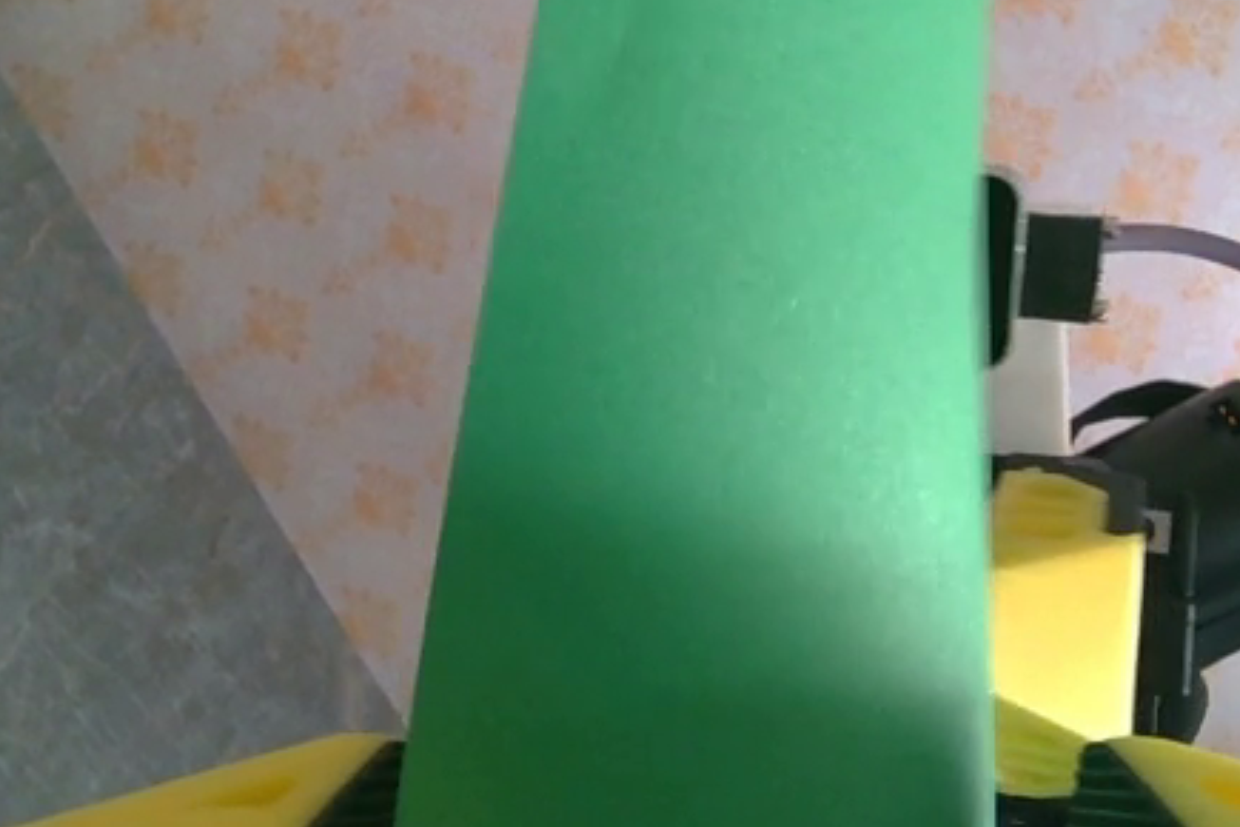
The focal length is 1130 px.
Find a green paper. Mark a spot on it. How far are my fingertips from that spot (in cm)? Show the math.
Where the fingertips would meet: at (744, 783), depth: about 9.4 cm
Green paper: at (696, 814), depth: about 7.9 cm
Forward = object depth - fingertip depth = 7.9 - 9.4 = -1.5 cm
Right of the fingertips: about -0.4 cm
Down from the fingertips: about -0.3 cm
Straight-line distance = sqrt(forward^2 + right^2 + down^2) = sqrt((-1.5)^2 + (-0.4)^2 + (-0.3)^2) = 1.6 cm
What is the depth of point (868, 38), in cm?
9.5
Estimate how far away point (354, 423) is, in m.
0.783
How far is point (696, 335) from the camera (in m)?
0.086
